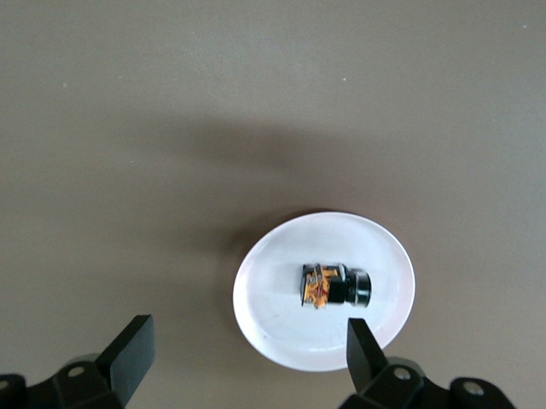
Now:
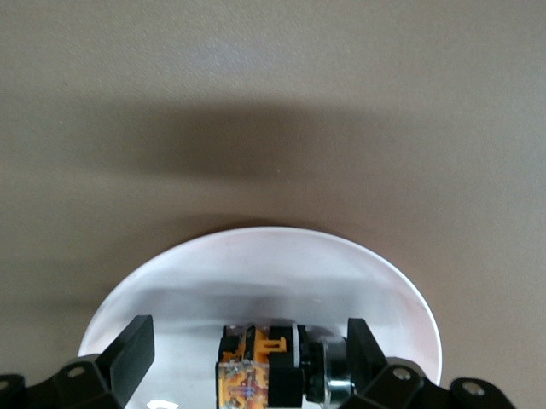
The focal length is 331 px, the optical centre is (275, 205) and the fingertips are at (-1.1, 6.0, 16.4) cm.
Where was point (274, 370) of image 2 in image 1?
[332, 282]
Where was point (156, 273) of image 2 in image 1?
[275, 234]
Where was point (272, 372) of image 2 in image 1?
[331, 283]
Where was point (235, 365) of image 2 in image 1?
[314, 278]
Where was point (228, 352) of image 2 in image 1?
[308, 273]
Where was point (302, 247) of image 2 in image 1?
[347, 223]
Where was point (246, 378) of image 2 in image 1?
[318, 286]
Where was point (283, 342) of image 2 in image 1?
[335, 271]
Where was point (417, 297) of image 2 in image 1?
[404, 254]
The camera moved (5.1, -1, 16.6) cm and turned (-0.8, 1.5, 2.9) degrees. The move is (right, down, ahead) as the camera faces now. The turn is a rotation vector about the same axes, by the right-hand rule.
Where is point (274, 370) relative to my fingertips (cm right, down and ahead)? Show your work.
Same point in image 1: (332, 282)
Lens distortion: small
Corrected for the turn = (332, 282) rotated by (0.8, -1.5, -2.9) degrees = (327, 274)
Shift in y = 274 - 370 = -96 px
Pixels from centre = 274 - 205 = 69 px
Depth = (focal length * move down - pixels from centre * move ahead) / shift = (331 * (-1) - 69 * 16.6) / (-96) = (-331 - 1145.4) / (-96) = -1476.4 / (-96) = 15.4 cm
Right of the camera = (x - centre x) * depth / focal length = (274 - 275) * 15.4 / 331 = 0.0 cm
Down from the camera = (y - centre y) * depth / focal length = (370 - 205) * 15.4 / 331 = 7.7 cm
Offset = (right, down, depth) - fingertips = (0.0, 7.7, 15.4) - (-1.1, 6.0, 16.4) = (1.1, 1.7, -1.0) cm
Between the fingers? maybe
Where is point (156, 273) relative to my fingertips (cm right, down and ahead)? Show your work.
Same point in image 1: (275, 234)
Lens distortion: small
Corrected for the turn = (275, 234) rotated by (0.8, -1.5, -2.9) degrees = (268, 230)
Shift in x = 268 - 156 = 112 px
Pixels from centre = 268 - 275 = -7 px
Depth = (focal length * move right - pixels from centre * move ahead) / shift = (331 * 5.1 - (-7) * 16.6) / 112 = (1688.1 - (-116.2)) / 112 = 1804.3 / 112 = 16.1 cm
Right of the camera = (x - centre x) * depth / focal length = (156 - 275) * 16.1 / 331 = -5.8 cm
Down from the camera = (y - centre y) * depth / focal length = (273 - 205) * 16.1 / 331 = 3.3 cm
Offset = (right, down, depth) - fingertips = (-5.8, 3.3, 16.1) - (-1.1, 6.0, 16.4) = (-4.7, -2.7, -0.3) cm
Between the fingers? no
